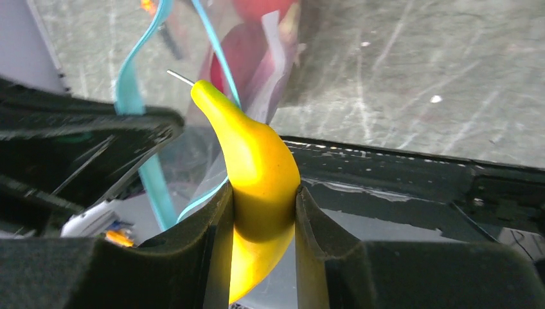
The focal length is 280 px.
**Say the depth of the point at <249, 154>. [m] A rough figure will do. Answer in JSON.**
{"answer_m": 0.13}

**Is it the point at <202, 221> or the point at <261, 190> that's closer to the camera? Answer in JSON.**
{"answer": "point at <202, 221>"}

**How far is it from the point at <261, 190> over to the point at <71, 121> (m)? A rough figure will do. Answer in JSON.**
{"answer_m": 0.11}

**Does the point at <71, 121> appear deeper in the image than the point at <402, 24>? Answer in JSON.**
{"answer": false}

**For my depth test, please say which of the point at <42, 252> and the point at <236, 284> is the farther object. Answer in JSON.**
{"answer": "point at <236, 284>"}

